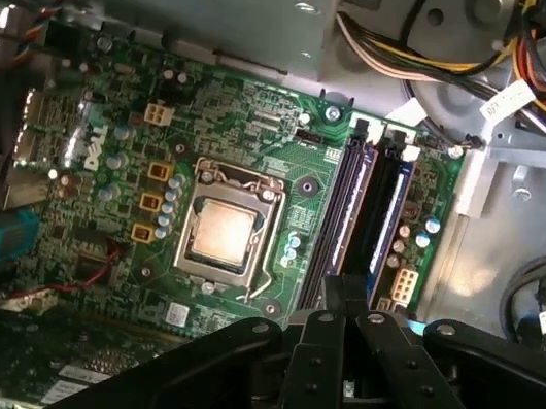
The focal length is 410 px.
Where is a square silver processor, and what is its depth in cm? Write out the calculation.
Position in the image: (237, 205)
Edges: (218, 281), (244, 169)
Span in the image = sqrt((244 - 218)^2 + (281 - 169)^2) = 115 px
True span: about 6.6 cm
Depth = focal length * true span / span in the image = 410 * 6.6 / 115 = 23.5 cm
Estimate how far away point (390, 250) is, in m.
0.225
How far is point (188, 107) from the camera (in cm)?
22.8
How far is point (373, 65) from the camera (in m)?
0.219
